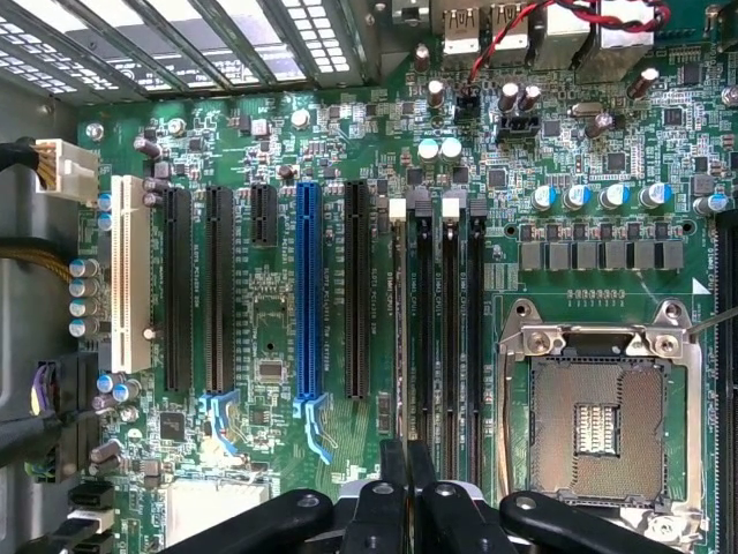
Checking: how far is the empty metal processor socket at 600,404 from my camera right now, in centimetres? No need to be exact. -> ~18 centimetres
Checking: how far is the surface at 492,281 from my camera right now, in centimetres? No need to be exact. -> ~19 centimetres
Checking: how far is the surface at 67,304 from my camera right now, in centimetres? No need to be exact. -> ~21 centimetres
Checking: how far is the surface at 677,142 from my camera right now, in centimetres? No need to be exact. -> ~18 centimetres
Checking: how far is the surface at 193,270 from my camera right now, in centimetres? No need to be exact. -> ~21 centimetres
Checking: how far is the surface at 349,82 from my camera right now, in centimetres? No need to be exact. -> ~19 centimetres
